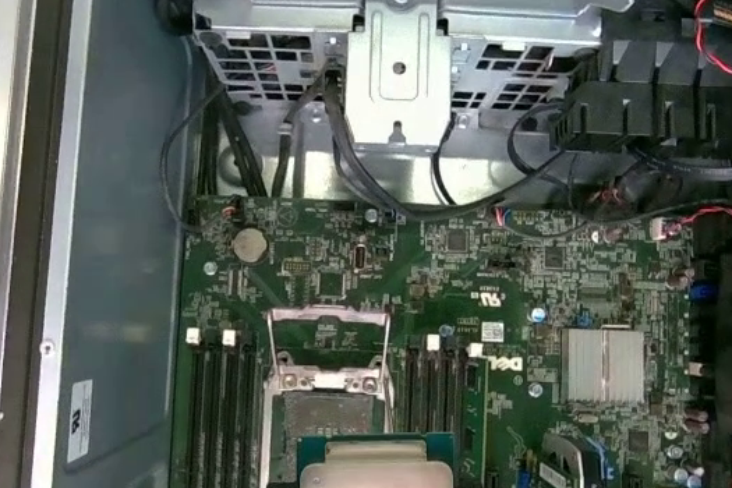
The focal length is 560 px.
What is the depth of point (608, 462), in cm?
32.0
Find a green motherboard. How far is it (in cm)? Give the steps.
Pixel: (513, 342)
Edges: (176, 377), (688, 387)
Span in pixels = sqrt((688 - 176)^2 + (387 - 377)^2) = 512 px
Physical span: about 30.1 cm
Depth = focal length * physical span / span in pixels = 560 * 30.1 / 512 = 32.9 cm
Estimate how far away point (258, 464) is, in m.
0.319
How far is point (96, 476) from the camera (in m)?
0.231
